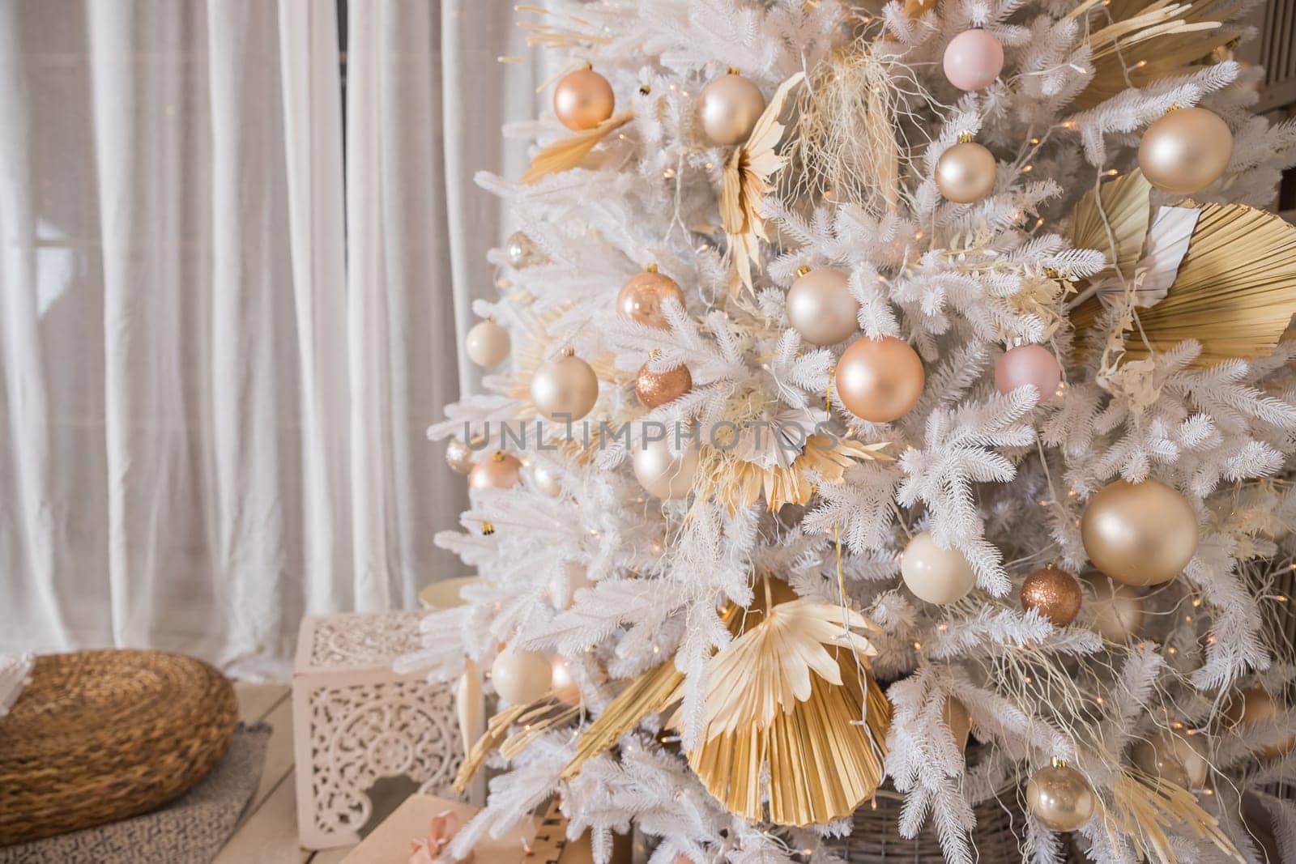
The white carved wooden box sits 1459 mm from the camera.
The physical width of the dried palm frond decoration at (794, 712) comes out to 200 mm.
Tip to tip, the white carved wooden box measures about 312 mm.
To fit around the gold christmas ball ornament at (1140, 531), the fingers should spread 100 mm.
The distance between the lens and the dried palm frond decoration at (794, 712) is 1022 mm.
